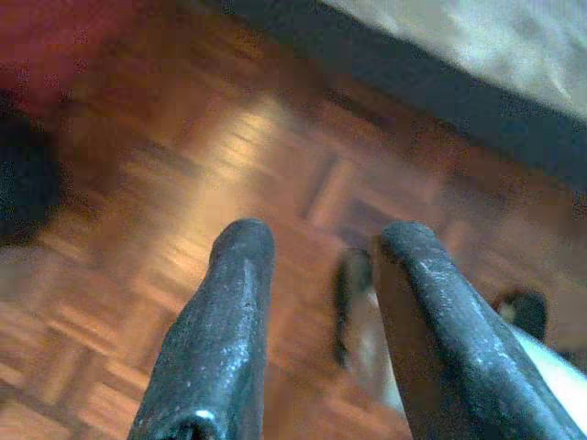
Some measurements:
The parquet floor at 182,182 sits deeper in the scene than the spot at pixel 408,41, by 21.7 cm.
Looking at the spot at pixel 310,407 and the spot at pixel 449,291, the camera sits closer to the spot at pixel 449,291.
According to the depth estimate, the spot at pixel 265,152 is 64.3 cm from the camera.
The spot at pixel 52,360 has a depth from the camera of 63.3 cm.
